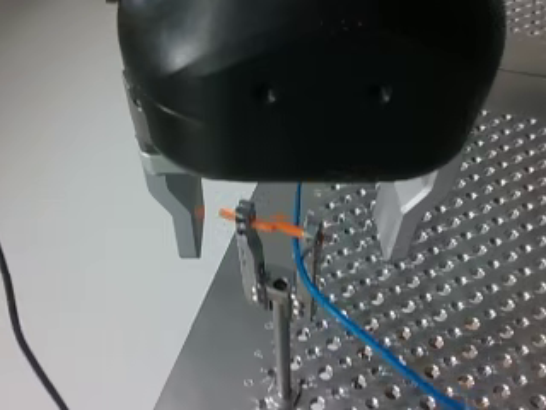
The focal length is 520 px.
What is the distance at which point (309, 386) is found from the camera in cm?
31.1

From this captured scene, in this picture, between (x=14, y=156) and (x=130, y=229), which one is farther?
(x=14, y=156)

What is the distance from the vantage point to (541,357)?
318 millimetres

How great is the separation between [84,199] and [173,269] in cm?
11.5

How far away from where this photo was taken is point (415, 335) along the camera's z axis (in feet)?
1.08

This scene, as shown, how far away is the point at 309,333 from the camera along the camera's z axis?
33.4cm

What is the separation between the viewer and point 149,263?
402 mm

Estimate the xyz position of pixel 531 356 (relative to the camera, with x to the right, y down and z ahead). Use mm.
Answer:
(157, 92, 319)

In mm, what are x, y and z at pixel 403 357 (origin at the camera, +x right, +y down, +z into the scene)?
(80, 94, 320)

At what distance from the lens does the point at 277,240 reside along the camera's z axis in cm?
38.4

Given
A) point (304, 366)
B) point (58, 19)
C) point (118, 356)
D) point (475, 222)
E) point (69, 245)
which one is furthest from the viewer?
point (58, 19)

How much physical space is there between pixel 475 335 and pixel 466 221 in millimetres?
93

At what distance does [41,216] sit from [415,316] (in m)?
0.31

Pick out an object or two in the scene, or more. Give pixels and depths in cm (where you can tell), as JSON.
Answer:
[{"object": "blue cable", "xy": [340, 320]}, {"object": "clip", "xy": [260, 257], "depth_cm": 20.5}]

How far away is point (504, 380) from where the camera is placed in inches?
12.22

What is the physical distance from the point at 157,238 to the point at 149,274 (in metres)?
0.03

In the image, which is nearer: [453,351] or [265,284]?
[265,284]

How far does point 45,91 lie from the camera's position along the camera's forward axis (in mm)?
560
